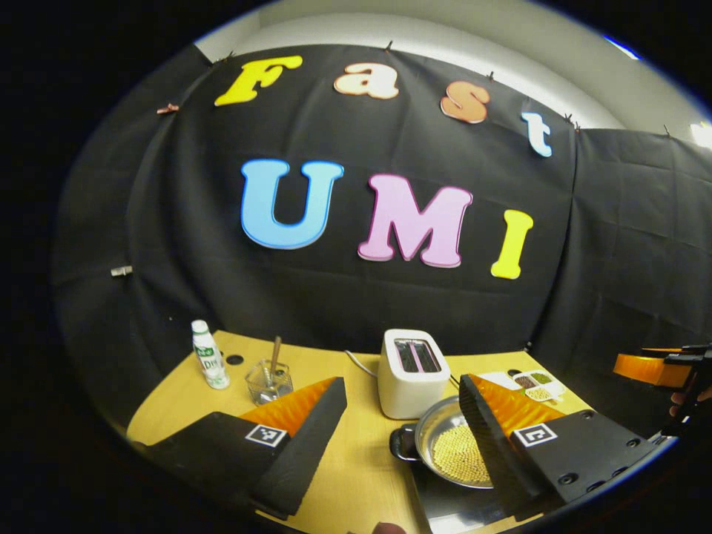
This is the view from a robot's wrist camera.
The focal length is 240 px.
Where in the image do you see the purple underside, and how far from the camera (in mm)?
Not visible
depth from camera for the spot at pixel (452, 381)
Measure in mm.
575 mm
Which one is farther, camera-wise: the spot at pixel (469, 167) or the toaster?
The spot at pixel (469, 167)
